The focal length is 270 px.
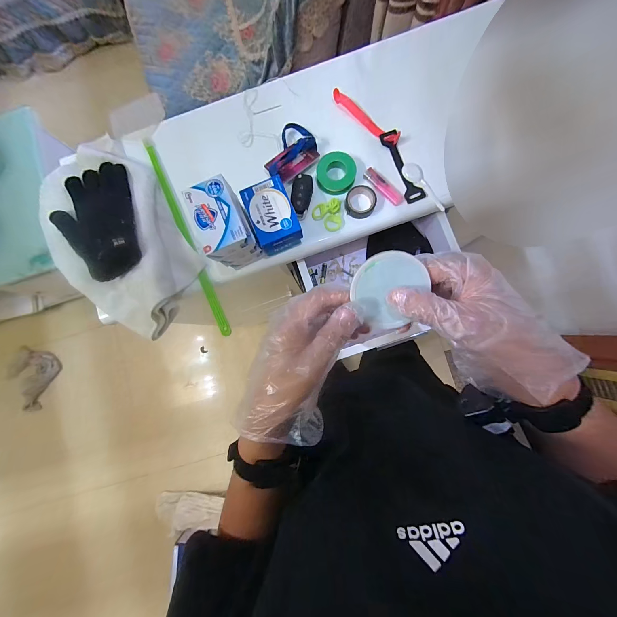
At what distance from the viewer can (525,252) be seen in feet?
2.804

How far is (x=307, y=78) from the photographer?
19.53 inches

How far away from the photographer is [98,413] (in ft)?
4.986

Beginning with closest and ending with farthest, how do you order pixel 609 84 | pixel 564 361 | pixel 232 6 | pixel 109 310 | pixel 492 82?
pixel 564 361, pixel 109 310, pixel 609 84, pixel 492 82, pixel 232 6

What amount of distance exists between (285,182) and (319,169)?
6.2cm

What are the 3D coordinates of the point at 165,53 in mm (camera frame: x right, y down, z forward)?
(-614, -1098, 1150)

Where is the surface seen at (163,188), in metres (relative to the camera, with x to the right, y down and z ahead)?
(-0.263, -0.217, 0.484)

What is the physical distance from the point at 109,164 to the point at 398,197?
0.512 m

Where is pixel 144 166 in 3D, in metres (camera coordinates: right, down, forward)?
(-0.290, -0.251, 0.474)

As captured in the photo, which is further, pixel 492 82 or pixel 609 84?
pixel 492 82

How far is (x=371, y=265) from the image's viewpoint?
21.4 centimetres

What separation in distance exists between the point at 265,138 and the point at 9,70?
2297mm

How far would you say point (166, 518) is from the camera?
4.333ft

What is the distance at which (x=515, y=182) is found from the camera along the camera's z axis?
32.06 inches

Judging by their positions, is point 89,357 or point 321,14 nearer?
point 321,14

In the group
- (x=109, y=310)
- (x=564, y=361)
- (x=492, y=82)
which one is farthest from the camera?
(x=492, y=82)

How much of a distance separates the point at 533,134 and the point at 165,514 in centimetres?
207.9

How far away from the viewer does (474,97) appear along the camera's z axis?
754 millimetres

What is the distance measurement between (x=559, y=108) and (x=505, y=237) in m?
0.352

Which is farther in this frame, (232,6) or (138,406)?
(138,406)

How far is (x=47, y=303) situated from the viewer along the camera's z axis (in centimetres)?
151.6

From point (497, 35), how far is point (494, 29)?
15mm

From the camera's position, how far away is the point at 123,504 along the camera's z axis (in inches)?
59.10
